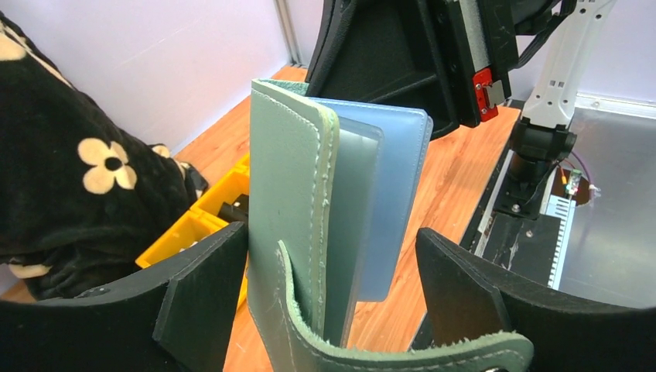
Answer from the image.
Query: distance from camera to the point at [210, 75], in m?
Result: Depth: 0.884 m.
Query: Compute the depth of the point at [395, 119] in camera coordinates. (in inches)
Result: About 4.5 in.
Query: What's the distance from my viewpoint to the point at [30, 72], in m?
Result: The depth is 0.447 m.
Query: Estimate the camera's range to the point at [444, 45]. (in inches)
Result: 4.8 in from the camera.
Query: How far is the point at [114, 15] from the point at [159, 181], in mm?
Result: They're about 357 mm apart.
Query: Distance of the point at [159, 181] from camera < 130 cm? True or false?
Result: true
